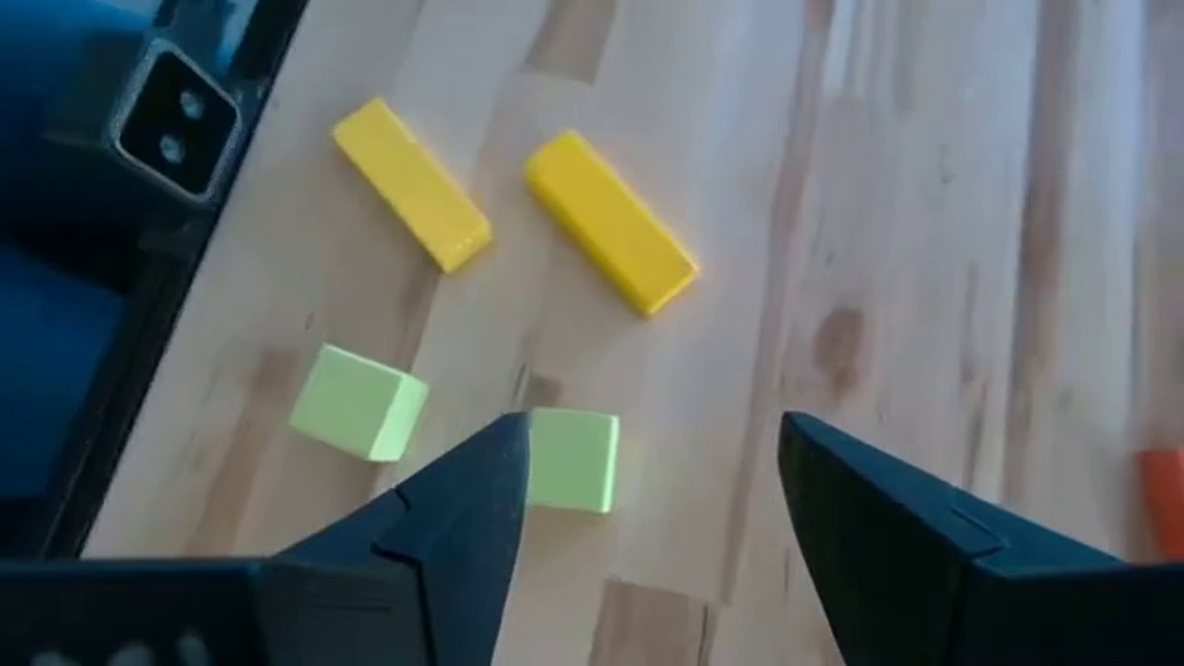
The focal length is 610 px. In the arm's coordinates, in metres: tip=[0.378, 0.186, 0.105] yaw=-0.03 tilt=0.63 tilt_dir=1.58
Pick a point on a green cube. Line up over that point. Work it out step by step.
Green cube: at (574, 461)
Going straight down, the gripper lands at: (641, 471)
Error right in the image ≈ -0.022 m
Error up in the image ≈ 0.001 m
Image right, in the arm's axes = (cos(yaw), sin(yaw)) = (cos(-0.03), sin(-0.03)) = (1.000, -0.030)
Image up, in the arm's axes = (-sin(yaw), cos(yaw)) = (0.030, 1.000)
Move = error right × image right + error up × image up = -0.022 × (1.000, -0.030) + 0.001 × (0.030, 1.000) = (-0.022, 0.002) m
Goal = tip + move = (0.378, 0.186) + (-0.022, 0.002) = (0.356, 0.188) m
Distance to move = √((-0.022)² + 0.002²) = 0.022 m
Lined up before the move (within 0.02 m)? 0.022 ≥ 0.02, so no
